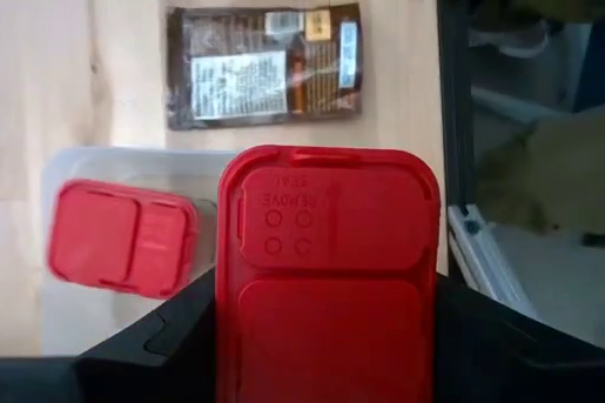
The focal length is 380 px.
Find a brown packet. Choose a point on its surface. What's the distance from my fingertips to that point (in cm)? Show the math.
Where the fingertips would meet: at (312, 281), depth ≈ 11.0 cm
Brown packet: at (264, 64), depth ≈ 23.9 cm
Ahead = object depth - fingertip depth = 23.9 - 11.0 = 12.9 cm
Right of the fingertips ≈ -1.7 cm
Down from the fingertips ≈ -11.4 cm
Total distance = √(ahead² + right² + down²) = √(12.9² + (-1.7)² + (-11.4)²) = 17.3 cm
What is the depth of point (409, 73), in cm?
25.2
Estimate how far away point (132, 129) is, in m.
0.250
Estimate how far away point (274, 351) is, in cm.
7.5
